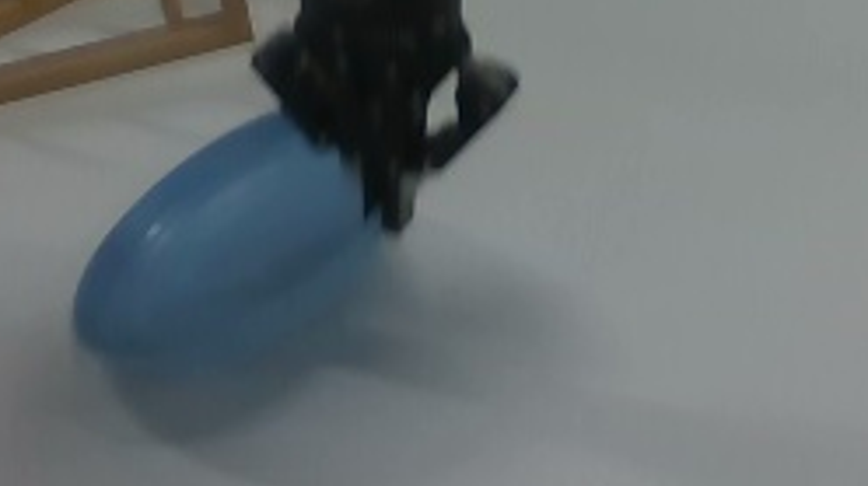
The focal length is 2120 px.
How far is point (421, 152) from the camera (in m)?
0.985
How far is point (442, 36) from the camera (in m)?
0.949
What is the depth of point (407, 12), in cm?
92.9
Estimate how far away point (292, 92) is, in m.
0.994
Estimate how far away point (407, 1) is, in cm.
92.6
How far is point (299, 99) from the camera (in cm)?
99.4
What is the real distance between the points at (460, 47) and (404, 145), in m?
0.054
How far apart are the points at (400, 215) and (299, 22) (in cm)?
10.8
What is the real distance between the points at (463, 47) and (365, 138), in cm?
6.6
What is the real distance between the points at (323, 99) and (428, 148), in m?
0.065
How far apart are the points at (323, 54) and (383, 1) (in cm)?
6.5
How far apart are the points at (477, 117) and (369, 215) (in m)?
0.088
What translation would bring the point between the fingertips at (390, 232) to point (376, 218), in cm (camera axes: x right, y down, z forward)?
-0.7, -0.8, -1.4
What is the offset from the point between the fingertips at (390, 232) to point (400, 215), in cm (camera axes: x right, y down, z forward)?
0.5, -1.0, -1.6
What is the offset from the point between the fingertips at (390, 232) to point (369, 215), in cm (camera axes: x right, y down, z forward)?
-1.0, -1.0, -1.4
